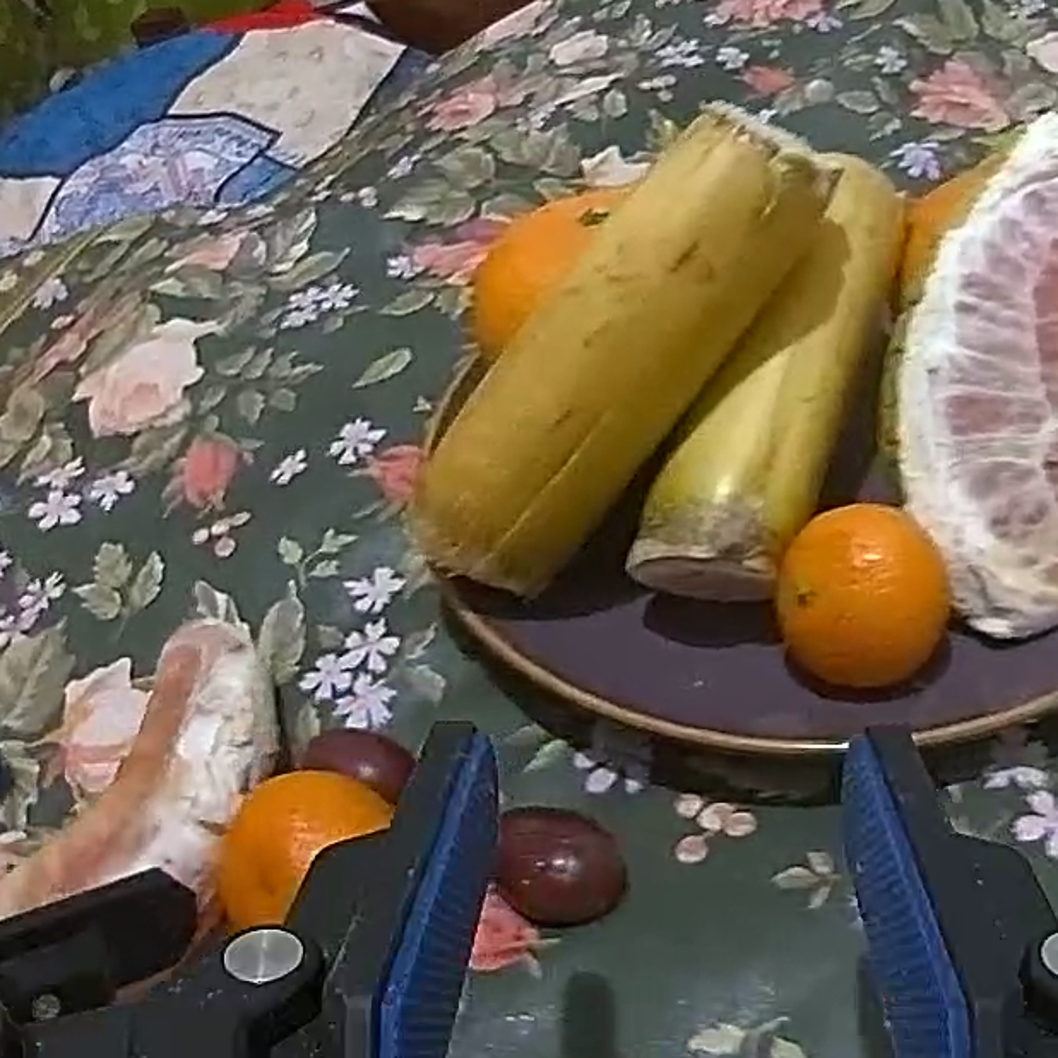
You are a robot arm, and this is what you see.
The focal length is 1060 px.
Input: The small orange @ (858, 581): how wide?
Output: 32 millimeters
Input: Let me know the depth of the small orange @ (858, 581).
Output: 185 millimeters
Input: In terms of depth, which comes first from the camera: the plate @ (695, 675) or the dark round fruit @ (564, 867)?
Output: The dark round fruit
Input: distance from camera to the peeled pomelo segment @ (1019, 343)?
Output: 202 millimeters
